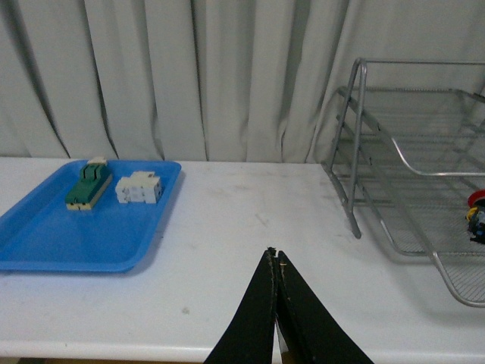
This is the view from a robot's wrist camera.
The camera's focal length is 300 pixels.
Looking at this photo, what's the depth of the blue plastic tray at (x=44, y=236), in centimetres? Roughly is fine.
about 50 centimetres

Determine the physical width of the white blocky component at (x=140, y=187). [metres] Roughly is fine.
about 0.08 metres

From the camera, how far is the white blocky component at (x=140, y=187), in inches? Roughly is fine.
about 22 inches

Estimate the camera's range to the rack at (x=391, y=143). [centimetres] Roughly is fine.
about 40 centimetres

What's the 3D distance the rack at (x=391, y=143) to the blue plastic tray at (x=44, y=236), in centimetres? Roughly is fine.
about 55 centimetres

